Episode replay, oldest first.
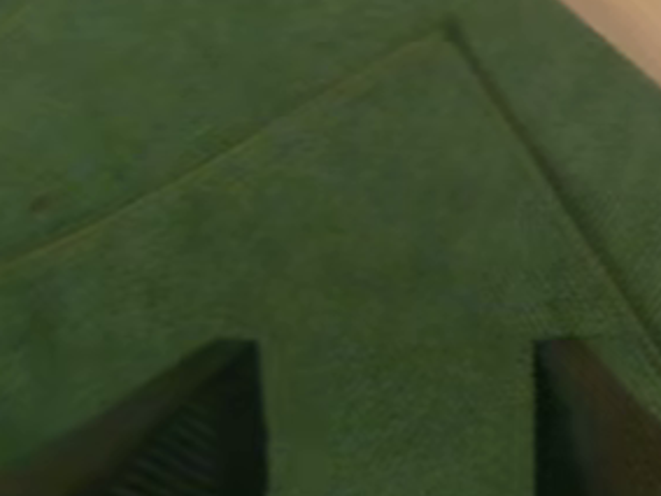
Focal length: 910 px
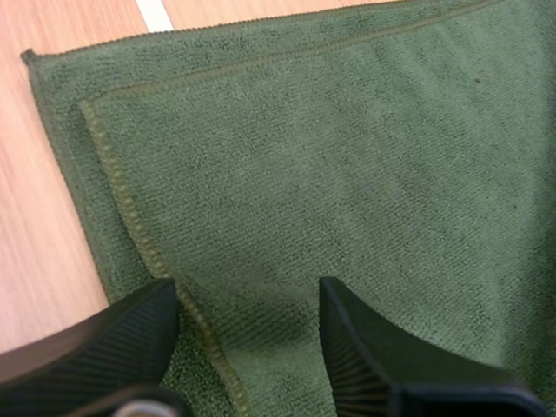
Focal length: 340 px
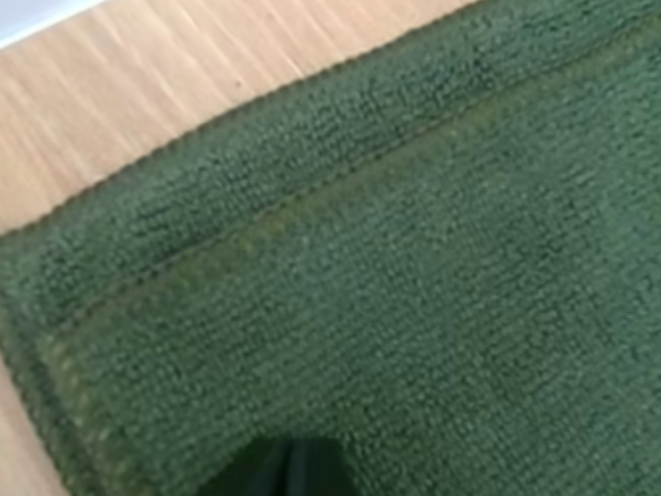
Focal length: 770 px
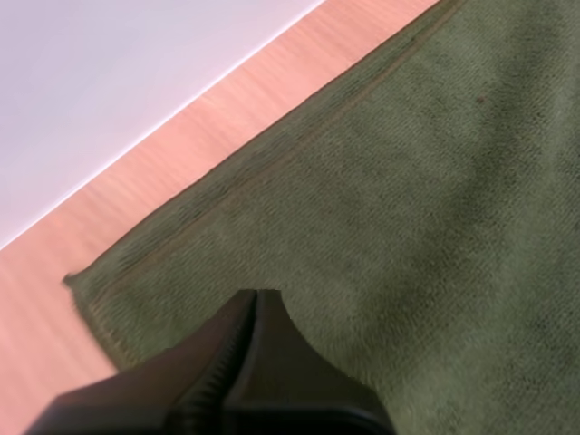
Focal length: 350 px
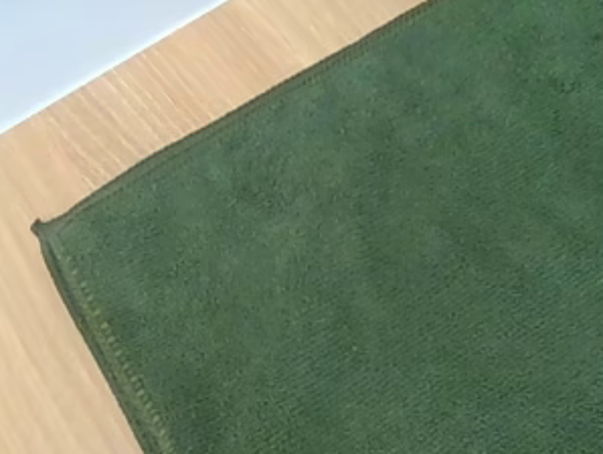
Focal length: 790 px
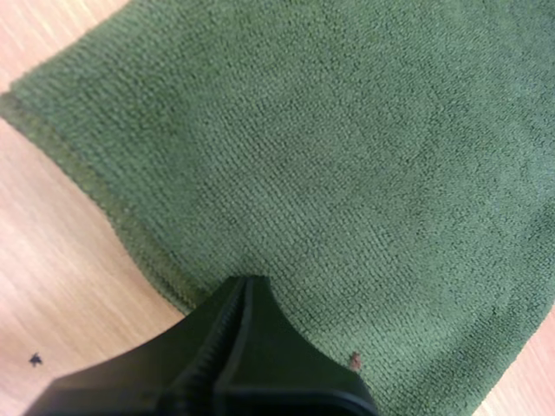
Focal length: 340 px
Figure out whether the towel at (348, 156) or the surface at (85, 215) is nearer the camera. the surface at (85, 215)
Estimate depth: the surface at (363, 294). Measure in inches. 5.0 inches
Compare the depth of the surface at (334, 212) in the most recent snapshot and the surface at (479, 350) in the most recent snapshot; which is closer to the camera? the surface at (334, 212) in the most recent snapshot
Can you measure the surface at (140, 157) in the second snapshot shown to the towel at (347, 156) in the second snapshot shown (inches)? 3.9 inches
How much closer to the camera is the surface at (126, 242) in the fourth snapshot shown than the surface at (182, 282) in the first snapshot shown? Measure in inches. 3.7 inches
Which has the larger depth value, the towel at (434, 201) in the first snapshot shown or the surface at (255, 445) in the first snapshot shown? the towel at (434, 201) in the first snapshot shown
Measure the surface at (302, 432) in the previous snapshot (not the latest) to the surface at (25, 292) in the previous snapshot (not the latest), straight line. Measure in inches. 4.8 inches
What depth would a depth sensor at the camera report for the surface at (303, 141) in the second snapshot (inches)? 6.7 inches
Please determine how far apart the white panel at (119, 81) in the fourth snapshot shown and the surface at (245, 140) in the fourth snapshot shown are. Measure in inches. 3.1 inches
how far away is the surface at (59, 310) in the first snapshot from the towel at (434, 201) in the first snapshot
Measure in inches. 4.3 inches
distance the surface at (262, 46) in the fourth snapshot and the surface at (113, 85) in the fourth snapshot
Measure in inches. 3.4 inches
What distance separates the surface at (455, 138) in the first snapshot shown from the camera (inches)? 10.1 inches
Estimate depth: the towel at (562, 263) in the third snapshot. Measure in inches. 5.6 inches
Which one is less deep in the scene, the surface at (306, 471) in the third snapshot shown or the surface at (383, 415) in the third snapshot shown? the surface at (306, 471) in the third snapshot shown
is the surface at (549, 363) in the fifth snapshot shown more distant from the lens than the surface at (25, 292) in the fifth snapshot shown no
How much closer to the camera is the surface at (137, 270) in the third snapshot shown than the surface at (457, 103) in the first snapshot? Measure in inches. 4.9 inches
